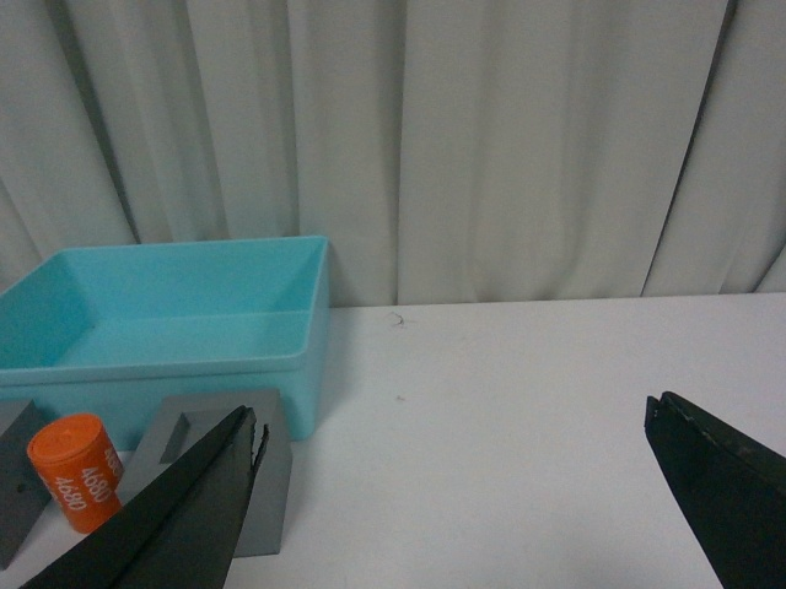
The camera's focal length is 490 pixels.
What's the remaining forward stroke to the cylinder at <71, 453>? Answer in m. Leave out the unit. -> 0.155
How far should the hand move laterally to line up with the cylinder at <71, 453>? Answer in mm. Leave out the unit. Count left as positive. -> +226
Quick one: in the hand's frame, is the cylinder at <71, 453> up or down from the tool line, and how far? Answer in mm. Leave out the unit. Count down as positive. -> +184
